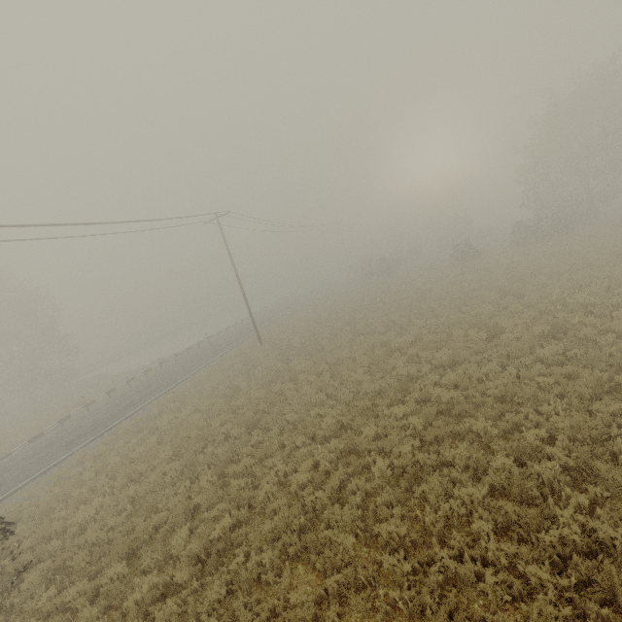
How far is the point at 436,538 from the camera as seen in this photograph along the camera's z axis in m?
6.16

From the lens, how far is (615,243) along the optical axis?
2277 centimetres

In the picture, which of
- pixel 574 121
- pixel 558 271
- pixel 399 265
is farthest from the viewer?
pixel 399 265

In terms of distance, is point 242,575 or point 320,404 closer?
point 242,575

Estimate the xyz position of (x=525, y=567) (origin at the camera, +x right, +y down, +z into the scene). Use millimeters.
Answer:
(3402, 4066, 4938)

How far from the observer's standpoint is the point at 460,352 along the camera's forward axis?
1285cm

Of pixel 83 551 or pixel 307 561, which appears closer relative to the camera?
pixel 307 561

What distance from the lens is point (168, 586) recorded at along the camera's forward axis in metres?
7.17

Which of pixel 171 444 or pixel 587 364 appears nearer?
pixel 587 364

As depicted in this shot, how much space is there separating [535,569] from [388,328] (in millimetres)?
15719

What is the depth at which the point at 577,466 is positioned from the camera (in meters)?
6.56

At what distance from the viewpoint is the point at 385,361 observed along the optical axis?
50.7 ft

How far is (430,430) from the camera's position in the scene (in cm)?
912

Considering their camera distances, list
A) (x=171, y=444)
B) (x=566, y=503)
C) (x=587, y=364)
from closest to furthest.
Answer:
(x=566, y=503), (x=587, y=364), (x=171, y=444)

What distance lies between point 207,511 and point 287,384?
24.9 feet

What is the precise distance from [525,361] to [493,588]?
8.55 metres

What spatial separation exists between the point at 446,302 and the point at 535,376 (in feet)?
39.8

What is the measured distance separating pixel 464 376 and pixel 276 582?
885 centimetres

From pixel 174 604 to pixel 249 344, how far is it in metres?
25.1

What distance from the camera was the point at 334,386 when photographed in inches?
558
